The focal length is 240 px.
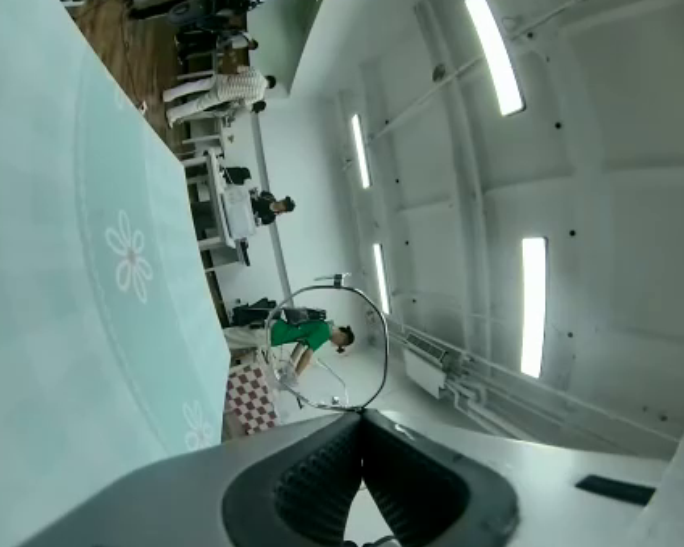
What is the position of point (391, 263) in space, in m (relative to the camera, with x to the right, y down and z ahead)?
(0.887, -0.182, 4.342)

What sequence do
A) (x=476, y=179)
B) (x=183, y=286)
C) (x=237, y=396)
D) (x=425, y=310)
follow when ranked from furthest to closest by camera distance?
(x=425, y=310) → (x=476, y=179) → (x=237, y=396) → (x=183, y=286)

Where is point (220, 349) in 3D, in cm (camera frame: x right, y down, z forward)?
(-43.4, 26.2, 79.4)

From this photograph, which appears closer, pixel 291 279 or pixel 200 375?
pixel 200 375

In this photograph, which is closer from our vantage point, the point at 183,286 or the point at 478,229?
the point at 183,286

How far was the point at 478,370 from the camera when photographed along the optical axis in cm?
287.6

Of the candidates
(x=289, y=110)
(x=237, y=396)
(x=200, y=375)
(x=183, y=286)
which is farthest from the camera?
(x=289, y=110)

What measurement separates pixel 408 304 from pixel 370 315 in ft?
3.70

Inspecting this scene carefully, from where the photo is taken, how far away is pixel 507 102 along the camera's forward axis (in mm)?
1447

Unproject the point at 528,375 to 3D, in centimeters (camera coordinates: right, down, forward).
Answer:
(164.7, 88.3, 170.2)

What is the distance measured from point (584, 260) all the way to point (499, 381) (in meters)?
1.80

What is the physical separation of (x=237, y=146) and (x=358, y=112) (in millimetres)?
2529

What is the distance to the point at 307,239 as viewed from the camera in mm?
4932

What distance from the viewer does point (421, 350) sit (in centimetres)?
331.6

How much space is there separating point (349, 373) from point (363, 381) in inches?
16.31

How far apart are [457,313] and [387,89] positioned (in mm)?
3991

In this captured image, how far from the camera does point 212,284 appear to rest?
13.751 feet

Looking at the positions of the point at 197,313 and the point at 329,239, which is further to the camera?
the point at 329,239

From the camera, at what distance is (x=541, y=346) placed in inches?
61.79

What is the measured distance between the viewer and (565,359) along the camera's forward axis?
1.96 metres

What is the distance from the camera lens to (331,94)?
4815 millimetres

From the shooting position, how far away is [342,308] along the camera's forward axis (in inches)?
202.04

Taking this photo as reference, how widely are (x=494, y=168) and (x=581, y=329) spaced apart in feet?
6.90
